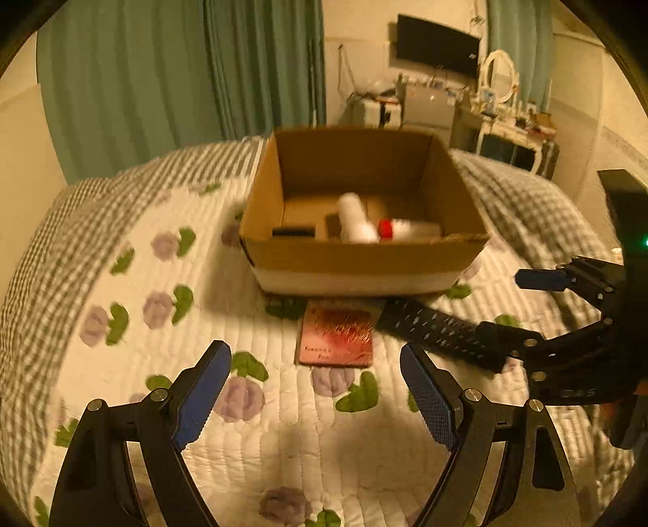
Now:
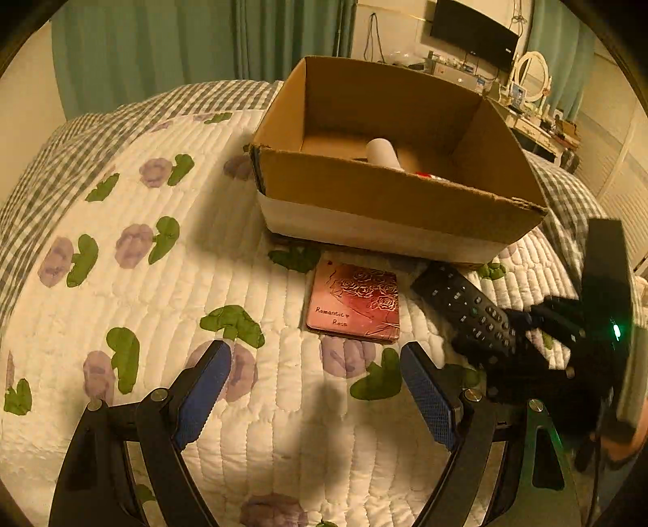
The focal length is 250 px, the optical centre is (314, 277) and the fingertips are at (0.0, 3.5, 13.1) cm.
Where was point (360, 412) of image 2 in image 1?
[346, 422]
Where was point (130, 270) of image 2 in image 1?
[157, 330]
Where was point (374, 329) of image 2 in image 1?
[352, 358]
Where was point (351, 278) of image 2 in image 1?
[331, 320]
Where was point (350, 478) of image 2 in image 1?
[342, 473]
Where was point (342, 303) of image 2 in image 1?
[325, 340]
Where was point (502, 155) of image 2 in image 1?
[453, 191]
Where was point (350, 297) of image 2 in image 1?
[332, 335]
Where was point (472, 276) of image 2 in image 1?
[439, 300]
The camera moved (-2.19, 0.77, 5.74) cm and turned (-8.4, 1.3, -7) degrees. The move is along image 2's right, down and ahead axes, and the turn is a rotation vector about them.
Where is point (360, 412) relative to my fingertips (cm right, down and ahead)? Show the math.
In image 1: (346, 422)
Lens distortion: too large to triangulate
Estimated depth ≈ 14.6 cm
Right of the camera ≈ 3.0 cm
Down from the camera ≈ 8.9 cm
Offset = (right, down, depth) - fingertips = (3.0, 8.9, 14.6) - (0.0, 3.5, 13.1) = (3.0, 5.4, 1.5) cm
Is that point where the fingertips would close? no
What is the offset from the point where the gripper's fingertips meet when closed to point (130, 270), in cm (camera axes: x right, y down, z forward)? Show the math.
In image 1: (157, 330)
Lens distortion: too large to triangulate
Estimated depth ≈ 16.8 cm
Right of the camera ≈ -15.5 cm
Down from the camera ≈ -0.6 cm
Offset = (right, down, depth) - fingertips = (-15.5, -0.6, 16.8) - (0.0, 3.5, 13.1) = (-15.5, -4.1, 3.7) cm
Is that point where the fingertips would close? no
